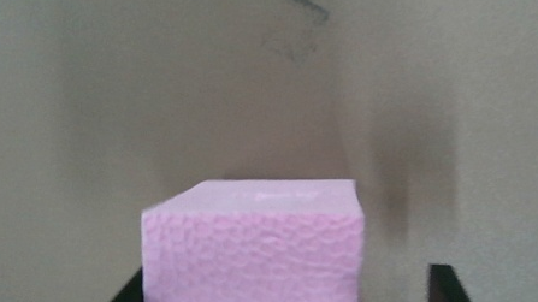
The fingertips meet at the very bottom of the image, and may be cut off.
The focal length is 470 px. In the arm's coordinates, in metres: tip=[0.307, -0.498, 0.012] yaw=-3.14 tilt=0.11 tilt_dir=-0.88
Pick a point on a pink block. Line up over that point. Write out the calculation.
Pink block: at (255, 288)
Spot straight below the gripper: (298, 293)
Gap right in the picture ~ -0.006 m
Gap up in the picture ~ 0.016 m
Picture right, in the arm's axes = (cos(yaw), sin(yaw)) = (cos(-3.14), sin(-3.14)) = (-1.000, -0.002)
Picture up, in the arm's axes = (-sin(yaw), cos(yaw)) = (0.002, -1.000)
Move = gap right * picture right + gap up * picture up = -0.006 * (-1.000, -0.002) + 0.016 * (0.002, -1.000) = (0.006, -0.016) m
Target = tip + move = (0.307, -0.498) + (0.006, -0.016) = (0.313, -0.514) m
Length of the move = sqrt(0.006**2 + (-0.016)**2) = 0.017 m
Already lined up (within 0.02 m)? 0.017 < 0.02, so yes
